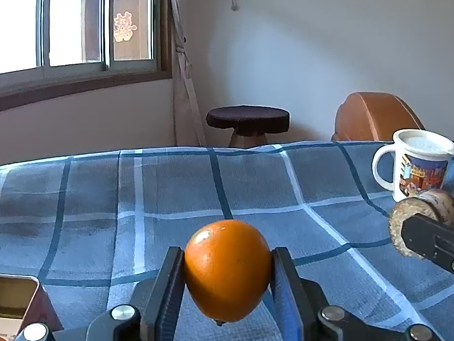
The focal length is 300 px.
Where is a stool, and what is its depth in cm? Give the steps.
Pixel: (250, 121)
Edge pixels: (211, 126), (288, 126)
Size in pixels = 288 - 211 = 77 px
True size ~ 55.4 cm
Depth = focal length * true size / size in pixels = 300 * 55.4 / 77 = 215.8 cm
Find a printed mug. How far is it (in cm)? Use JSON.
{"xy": [423, 155], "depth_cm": 32.8}
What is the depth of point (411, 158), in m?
0.345
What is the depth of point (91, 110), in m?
1.540
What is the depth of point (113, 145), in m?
1.785
